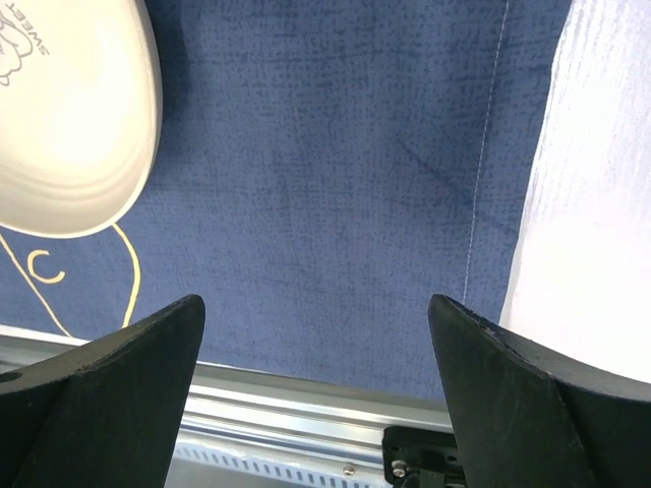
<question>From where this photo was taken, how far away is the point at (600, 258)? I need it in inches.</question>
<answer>7.1in</answer>
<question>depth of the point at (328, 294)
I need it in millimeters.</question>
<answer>229mm</answer>
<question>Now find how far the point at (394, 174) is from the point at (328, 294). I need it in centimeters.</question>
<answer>8.5cm</answer>
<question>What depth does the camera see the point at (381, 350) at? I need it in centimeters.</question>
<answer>24.2cm</answer>
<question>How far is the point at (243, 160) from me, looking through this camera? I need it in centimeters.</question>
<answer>19.3cm</answer>
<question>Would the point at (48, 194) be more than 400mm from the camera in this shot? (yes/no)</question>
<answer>No</answer>
